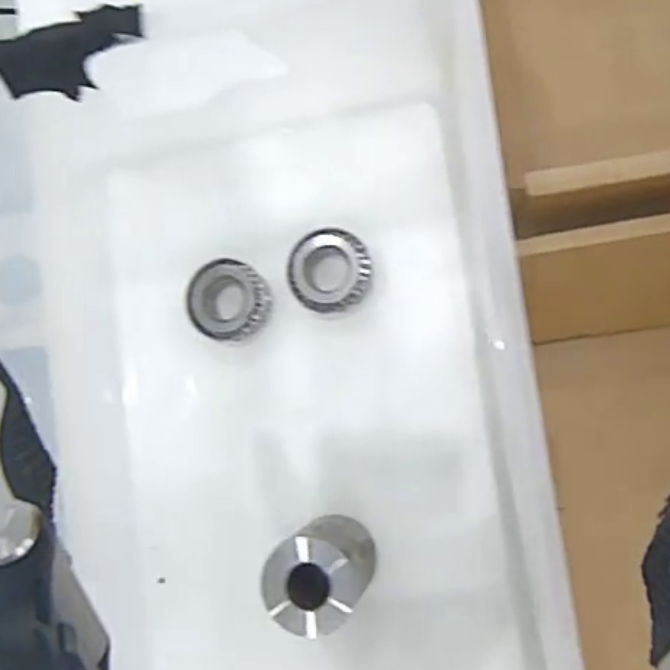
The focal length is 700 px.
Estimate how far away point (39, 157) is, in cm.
30.9
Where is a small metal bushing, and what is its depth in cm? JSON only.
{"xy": [329, 269], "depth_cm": 31.9}
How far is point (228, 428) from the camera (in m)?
0.32
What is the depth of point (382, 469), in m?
0.31
